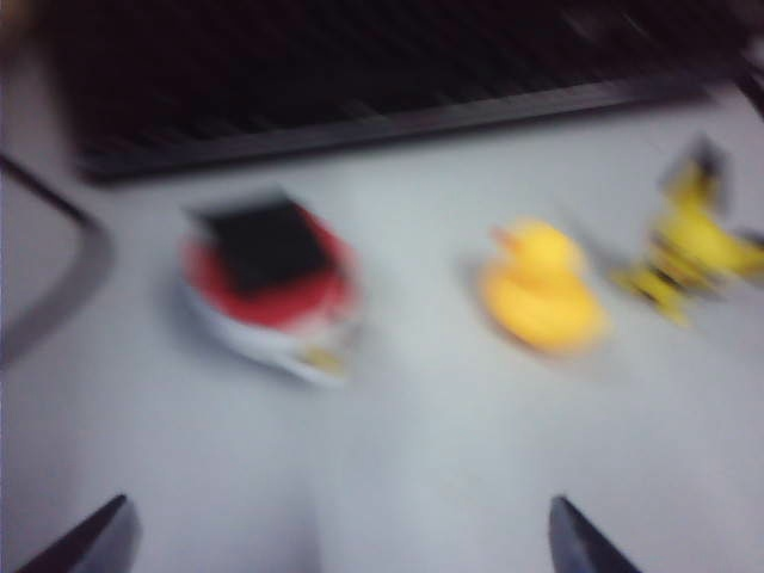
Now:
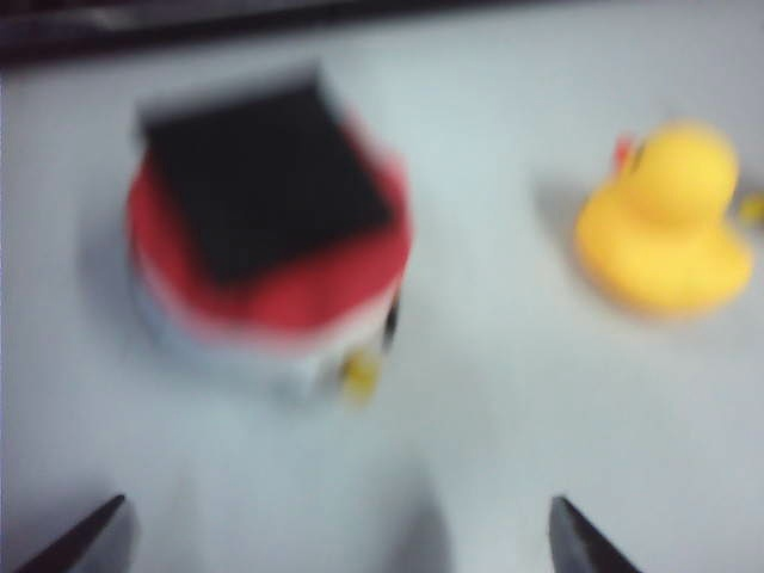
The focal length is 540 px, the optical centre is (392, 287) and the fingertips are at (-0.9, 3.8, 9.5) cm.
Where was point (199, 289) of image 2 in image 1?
[229, 296]
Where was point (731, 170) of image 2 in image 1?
[572, 248]
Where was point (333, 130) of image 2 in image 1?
[299, 221]
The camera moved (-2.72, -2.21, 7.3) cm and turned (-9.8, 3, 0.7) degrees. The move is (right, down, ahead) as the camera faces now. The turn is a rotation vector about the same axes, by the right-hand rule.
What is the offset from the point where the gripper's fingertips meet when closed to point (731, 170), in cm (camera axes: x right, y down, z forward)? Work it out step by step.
Same point in image 1: (572, 248)
Lens distortion: small
Without the rotation = (572, 248) rotated by (9.8, -3, -0.7) degrees = (544, 152)
Shift in x = 544 - 731 = -187 px
Pixels from centre = 544 - 392 = 152 px
Depth = (focal length * move right - pixels from centre * move ahead) / shift = (540 * (-2.72) - 152 * 7.3) / (-187) = (-1468.8 - 1109.6) / (-187) = -2578.4 / (-187) = 13.8 cm
Right of the camera = (x - centre x) * depth / focal length = (731 - 392) * 13.8 / 540 = 8.7 cm
Down from the camera = (y - centre y) * depth / focal length = (170 - 287) * 13.8 / 540 = -3.0 cm
From the fingertips = (right, down, depth) - fingertips = (8.7, -3.0, 13.8) - (-0.9, 3.8, 9.5) = (9.6, -6.8, 4.3) cm
Between the fingers? no
